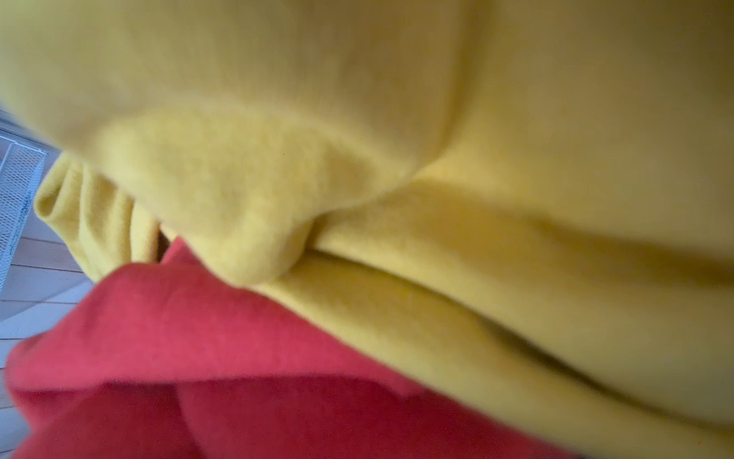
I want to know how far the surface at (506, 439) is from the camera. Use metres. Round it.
0.07

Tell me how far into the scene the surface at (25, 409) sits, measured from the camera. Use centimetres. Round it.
7

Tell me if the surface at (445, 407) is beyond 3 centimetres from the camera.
Yes.

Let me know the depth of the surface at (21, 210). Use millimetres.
443

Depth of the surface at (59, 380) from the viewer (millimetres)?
63

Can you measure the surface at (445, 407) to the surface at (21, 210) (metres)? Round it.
0.76

